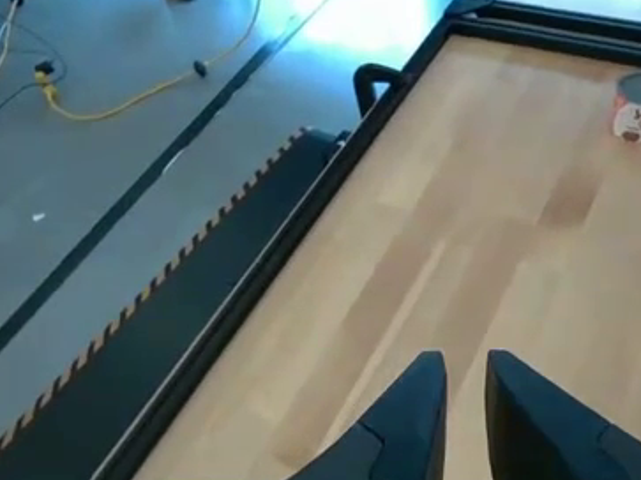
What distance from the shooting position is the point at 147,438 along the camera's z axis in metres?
0.566

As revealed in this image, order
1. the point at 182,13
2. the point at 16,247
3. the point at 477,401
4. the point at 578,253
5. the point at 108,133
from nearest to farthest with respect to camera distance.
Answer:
the point at 477,401 < the point at 578,253 < the point at 16,247 < the point at 108,133 < the point at 182,13

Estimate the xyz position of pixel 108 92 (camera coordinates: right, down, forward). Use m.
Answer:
(-0.884, -0.623, 2.632)

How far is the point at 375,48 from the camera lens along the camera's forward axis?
2.417 metres

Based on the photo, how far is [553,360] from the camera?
513 mm

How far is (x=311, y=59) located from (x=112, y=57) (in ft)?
3.149

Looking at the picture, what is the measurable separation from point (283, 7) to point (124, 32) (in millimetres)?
768

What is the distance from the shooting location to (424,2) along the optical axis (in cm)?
254.6

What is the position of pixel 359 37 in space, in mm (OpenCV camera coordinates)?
(175, -858, 2485)

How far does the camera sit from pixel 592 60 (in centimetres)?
76.4

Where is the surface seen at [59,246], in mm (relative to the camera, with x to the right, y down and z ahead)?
(-877, 26, 2101)

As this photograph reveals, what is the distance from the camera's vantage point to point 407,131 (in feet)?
2.493

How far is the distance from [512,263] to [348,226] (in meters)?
0.197

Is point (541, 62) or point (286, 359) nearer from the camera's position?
point (286, 359)

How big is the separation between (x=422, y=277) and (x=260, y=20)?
239.5 cm

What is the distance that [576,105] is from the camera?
0.718 m

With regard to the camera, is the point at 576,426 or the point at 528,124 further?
the point at 528,124

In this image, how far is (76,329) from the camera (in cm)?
184.5

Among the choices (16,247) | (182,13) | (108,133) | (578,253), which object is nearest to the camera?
(578,253)

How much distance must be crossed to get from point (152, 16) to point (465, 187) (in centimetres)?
267.1

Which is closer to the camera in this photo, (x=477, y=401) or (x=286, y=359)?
(x=477, y=401)

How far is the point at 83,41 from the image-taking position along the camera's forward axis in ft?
9.658

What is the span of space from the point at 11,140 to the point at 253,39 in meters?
1.076
